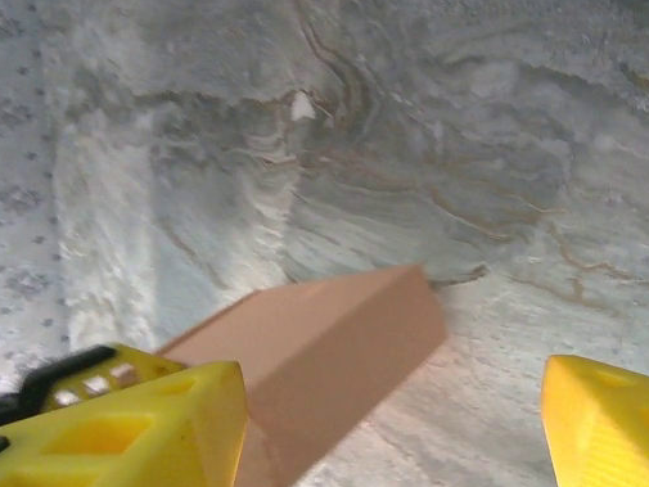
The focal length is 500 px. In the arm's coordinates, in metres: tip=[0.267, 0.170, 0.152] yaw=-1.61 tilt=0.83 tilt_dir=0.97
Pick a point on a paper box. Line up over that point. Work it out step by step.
Paper box: pixel (329, 354)
Going straight down, the gripper lands at: (630, 270)
Gap right in the image ≈ -0.087 m
Gap up in the image ≈ -0.030 m
Image right, in the arm's axes = (cos(yaw), sin(yaw)) = (cos(-1.61), sin(-1.61)) = (-0.039, -0.999)
Image up, in the arm's axes = (-sin(yaw), cos(yaw)) = (0.999, -0.039)
Move = gap right * image right + gap up * image up = -0.087 * (-0.039, -0.999) + (-0.030) * (0.999, -0.039) = (-0.027, 0.088) m
Target = tip + move = (0.267, 0.170) + (-0.027, 0.088) = (0.240, 0.258) m
Length of the move = sqrt((-0.027)^2 + 0.088^2) = 0.092 m
Lined up to begin with (within 0.02 m)? 0.092 >= 0.02, so no
